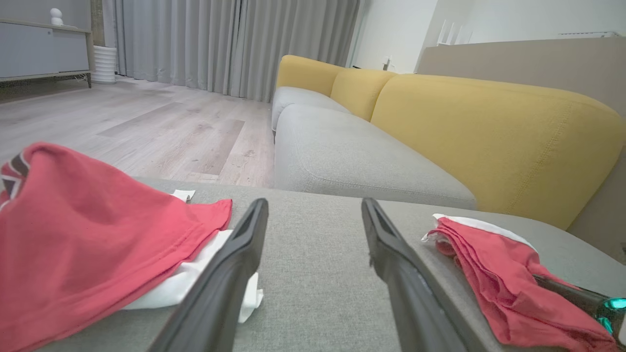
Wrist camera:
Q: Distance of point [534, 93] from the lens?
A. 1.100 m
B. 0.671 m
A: B
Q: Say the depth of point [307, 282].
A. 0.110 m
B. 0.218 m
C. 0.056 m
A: B
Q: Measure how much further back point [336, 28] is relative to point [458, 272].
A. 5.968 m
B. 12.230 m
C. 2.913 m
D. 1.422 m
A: C
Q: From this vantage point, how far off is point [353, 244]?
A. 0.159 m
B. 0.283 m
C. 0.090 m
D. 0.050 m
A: B
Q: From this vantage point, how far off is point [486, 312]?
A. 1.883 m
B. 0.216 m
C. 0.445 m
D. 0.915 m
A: B
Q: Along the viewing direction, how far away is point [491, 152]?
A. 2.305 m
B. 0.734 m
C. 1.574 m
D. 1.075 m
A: B
